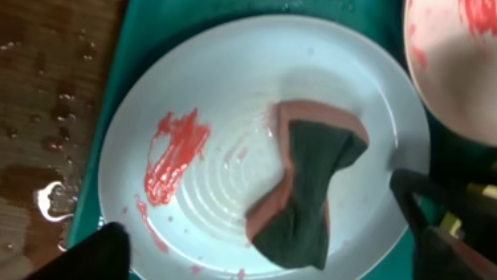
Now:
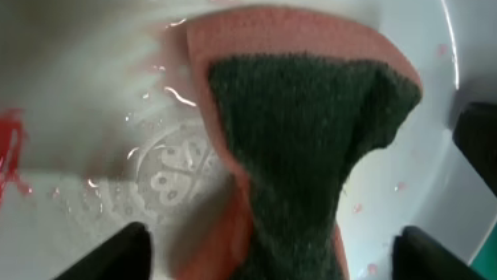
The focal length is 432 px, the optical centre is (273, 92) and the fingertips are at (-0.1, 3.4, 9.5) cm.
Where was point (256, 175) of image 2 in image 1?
[298, 168]
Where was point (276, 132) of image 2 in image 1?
[310, 151]
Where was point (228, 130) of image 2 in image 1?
[292, 148]
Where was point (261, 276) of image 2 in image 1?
[292, 213]
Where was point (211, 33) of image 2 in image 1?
[291, 109]
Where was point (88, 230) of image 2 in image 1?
[219, 182]
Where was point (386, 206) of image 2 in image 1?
[355, 209]
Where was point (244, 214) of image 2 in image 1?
[289, 187]
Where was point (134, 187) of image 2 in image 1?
[242, 168]
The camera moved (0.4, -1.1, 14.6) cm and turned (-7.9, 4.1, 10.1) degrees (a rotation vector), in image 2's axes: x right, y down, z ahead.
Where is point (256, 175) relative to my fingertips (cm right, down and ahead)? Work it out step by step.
In image 1: (298, 168)
Lens distortion: small
Corrected for the turn = (298, 168) rotated by (7.9, -4.1, -10.1) degrees = (275, 105)
Shift in y = 105 - 175 = -70 px
Pixels from centre = 105 - 92 = 13 px
Depth = (focal length · move down - pixels from centre · move ahead) / shift = (432 · (-1.1) - 13 · 14.6) / (-70) = (-475.2 - 189.8) / (-70) = -665 / (-70) = 9.5 cm
Right of the camera = (x - centre x) · depth / focal length = (256 - 273) · 9.5 / 432 = -0.4 cm
Down from the camera = (y - centre y) · depth / focal length = (175 - 92) · 9.5 / 432 = 1.8 cm
Offset = (right, down, depth) - fingertips = (-0.4, 1.8, 9.5) - (-0.1, 3.4, 9.5) = (-0.3, -1.6, 0.0) cm
Between the fingers? maybe
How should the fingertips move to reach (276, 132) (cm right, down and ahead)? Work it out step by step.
In image 1: (310, 151)
Lens distortion: small
Corrected for the turn = (310, 151) rotated by (7.9, -4.1, -10.1) degrees = (283, 87)
Shift in y = 87 - 132 = -45 px
Pixels from centre = 87 - 92 = -5 px
Depth = (focal length · move down - pixels from centre · move ahead) / shift = (432 · (-1.1) - (-5) · 14.6) / (-45) = (-475.2 - (-73)) / (-45) = -402.2 / (-45) = 8.9 cm
Right of the camera = (x - centre x) · depth / focal length = (276 - 273) · 8.9 / 432 = 0.1 cm
Down from the camera = (y - centre y) · depth / focal length = (132 - 92) · 8.9 / 432 = 0.8 cm
Offset = (right, down, depth) - fingertips = (0.1, 0.8, 8.9) - (-0.1, 3.4, 9.5) = (0.2, -2.6, -0.6) cm
Between the fingers? no
